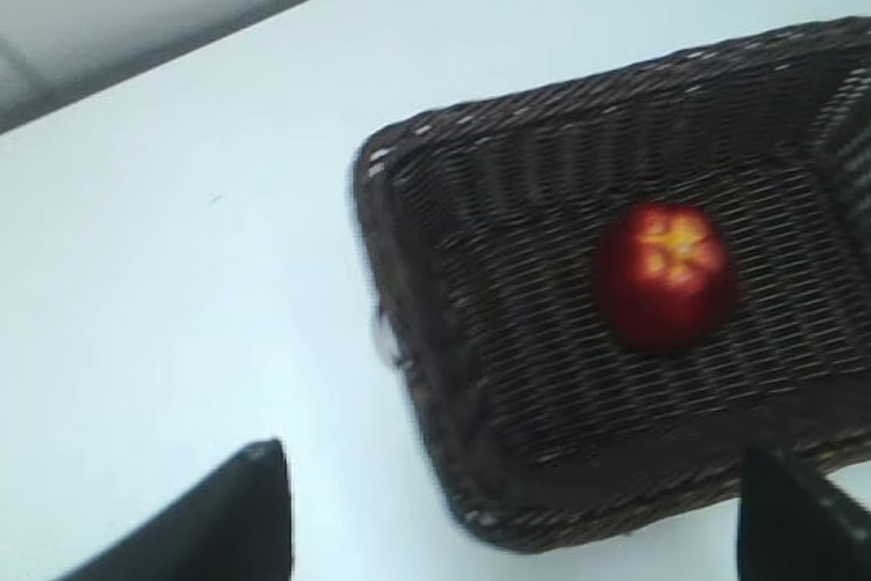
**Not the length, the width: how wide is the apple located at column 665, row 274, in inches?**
2.6 in.

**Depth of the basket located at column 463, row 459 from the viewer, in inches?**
12.7 in.

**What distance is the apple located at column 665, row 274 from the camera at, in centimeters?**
39.9 cm.

